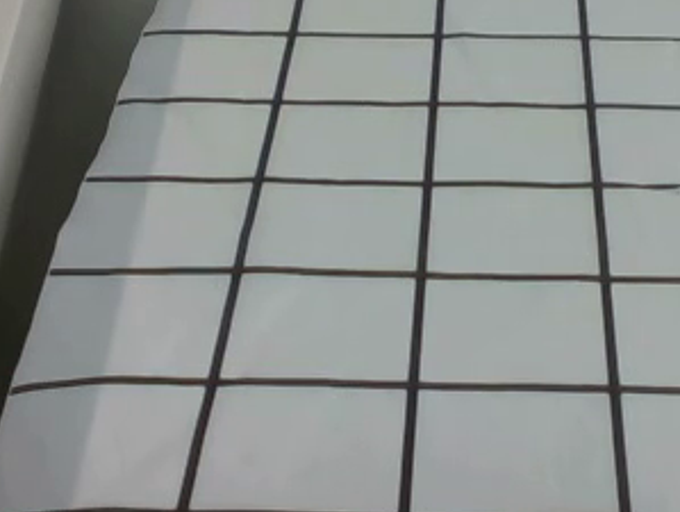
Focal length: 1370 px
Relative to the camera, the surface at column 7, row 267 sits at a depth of four hundred forty-eight millimetres.
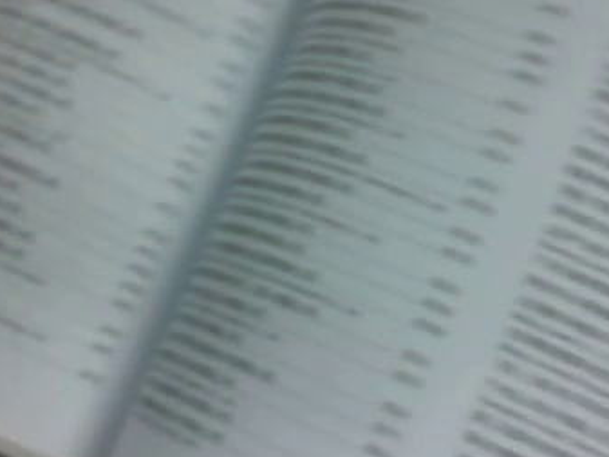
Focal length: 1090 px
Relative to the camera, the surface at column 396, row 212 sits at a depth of three hundred eight millimetres.
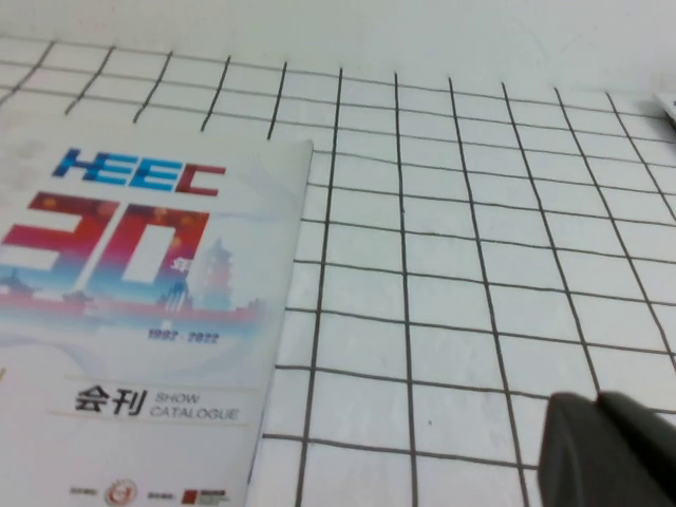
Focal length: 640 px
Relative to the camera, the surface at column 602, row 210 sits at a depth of four hundred forty-three millimetres.
